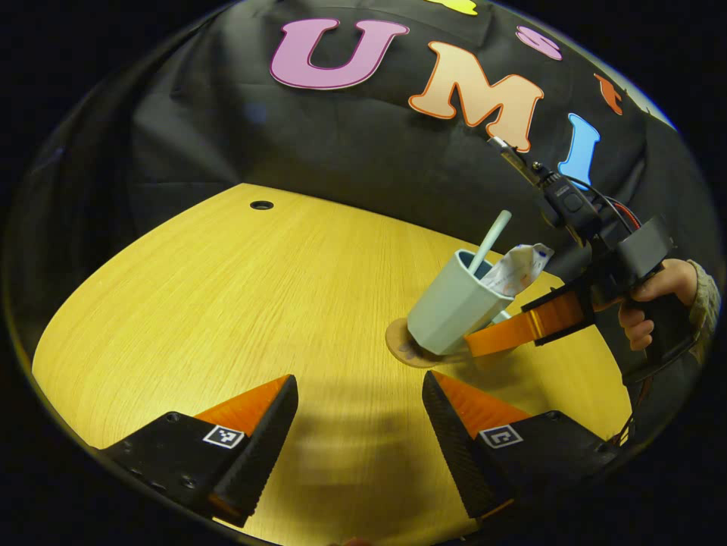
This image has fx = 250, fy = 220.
- Guess how far the yellow wooden desk at (241, 303) is from the lens. Give it in cm.
- about 25.2 cm
- Find the depth of the round brown coaster at (400, 347). Give it in cm.
- about 26.3 cm
- What distance separates the surface at (312, 317) from the camera? Give it in cm.
- about 26.8 cm
- what is distance between the round brown coaster at (400, 347) and the yellow wooden desk at (241, 303)
Give it in cm.
- about 19.2 cm
- Note to self: check how much farther the surface at (288, 258) is from the camera than the surface at (261, 296). Give it in cm.
- about 7.8 cm
